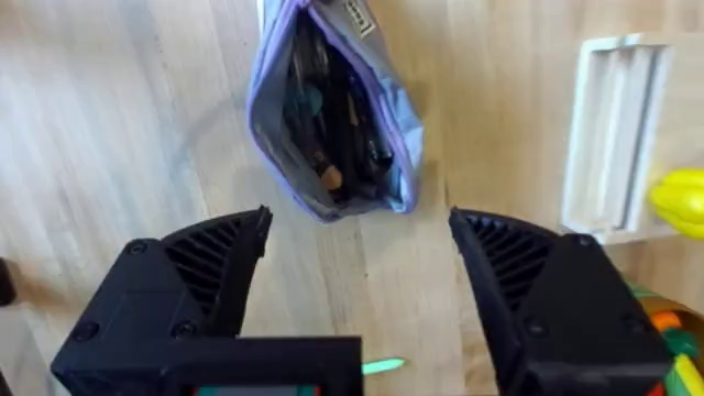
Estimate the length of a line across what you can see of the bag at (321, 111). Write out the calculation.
Real span ≈ 11.2 cm
Edge pixels: (248, 111), (414, 111)
Span in pixels = 414 - 248 = 166 px
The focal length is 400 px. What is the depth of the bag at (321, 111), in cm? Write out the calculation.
Distance = focal length · real span / span in pixels = 400 · 11.2 / 166 = 27.0 cm
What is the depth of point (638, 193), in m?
0.360
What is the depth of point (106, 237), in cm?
36.6
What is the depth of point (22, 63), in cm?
31.8
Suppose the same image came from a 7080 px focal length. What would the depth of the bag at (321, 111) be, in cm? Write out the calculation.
Distance = focal length · real span / span in pixels = 7080 · 11.2 / 166 = 477.7 cm
